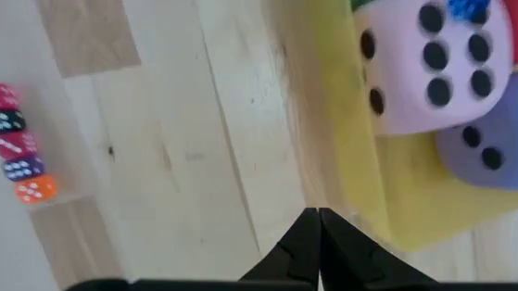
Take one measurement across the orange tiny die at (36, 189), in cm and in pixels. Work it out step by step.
Actual size ~ 1.4 cm
Edges: (33, 178), (39, 201)
Apparent size = sqrt((39 - 33)**2 + (201 - 178)**2) = 24 px
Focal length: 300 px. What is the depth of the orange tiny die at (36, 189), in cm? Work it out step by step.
Depth = focal length * actual size / apparent size = 300 * 1.4 / 24 = 17.5 cm
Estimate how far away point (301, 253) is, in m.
0.070
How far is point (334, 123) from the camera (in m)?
0.231
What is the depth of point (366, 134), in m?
0.187
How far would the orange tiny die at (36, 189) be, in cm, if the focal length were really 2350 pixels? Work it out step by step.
Depth = focal length * actual size / apparent size = 2350 * 1.4 / 24 = 137.1 cm
